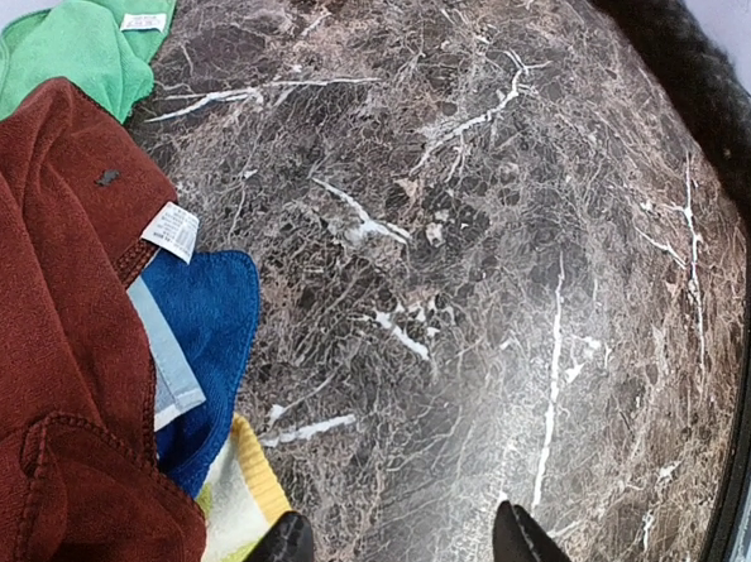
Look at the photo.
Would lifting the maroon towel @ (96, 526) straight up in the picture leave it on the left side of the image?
Yes.
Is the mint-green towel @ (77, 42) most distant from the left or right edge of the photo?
Right.
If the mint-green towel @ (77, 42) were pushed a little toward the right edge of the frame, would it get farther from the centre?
No.
